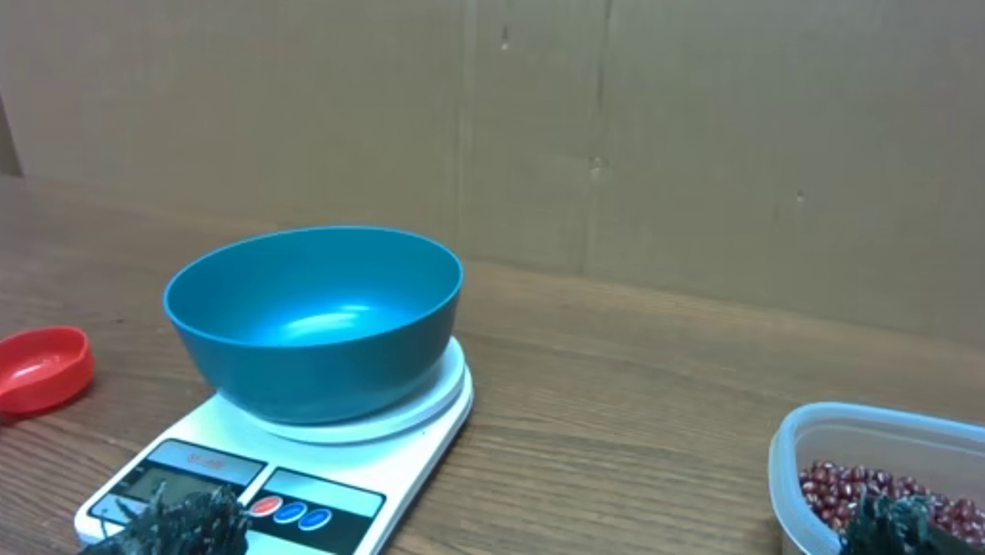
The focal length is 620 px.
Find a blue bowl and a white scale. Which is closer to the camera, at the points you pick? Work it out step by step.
Blue bowl: at (312, 309), depth ≈ 44.4 cm
White scale: at (326, 481), depth ≈ 33.0 cm
Compare the depths: 33.0 < 44.4
Closer to the camera: white scale
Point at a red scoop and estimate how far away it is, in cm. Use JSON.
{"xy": [27, 372], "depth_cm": 41.6}
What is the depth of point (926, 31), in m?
0.491
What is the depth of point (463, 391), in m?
0.406
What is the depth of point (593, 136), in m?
0.604
